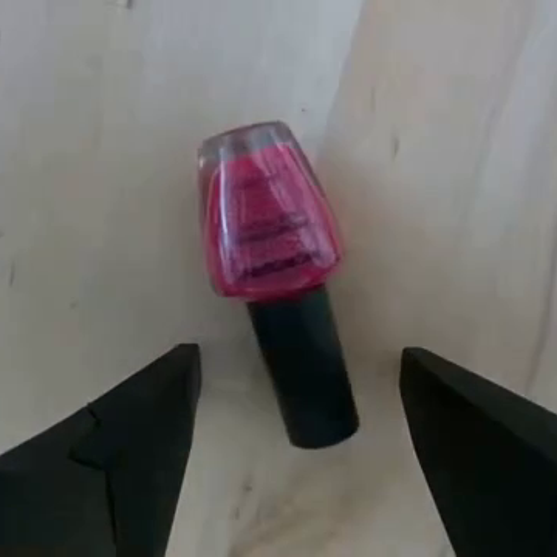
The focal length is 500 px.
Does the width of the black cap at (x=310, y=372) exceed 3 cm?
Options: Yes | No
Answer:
No
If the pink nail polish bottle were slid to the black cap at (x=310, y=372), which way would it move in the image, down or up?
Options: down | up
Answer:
down
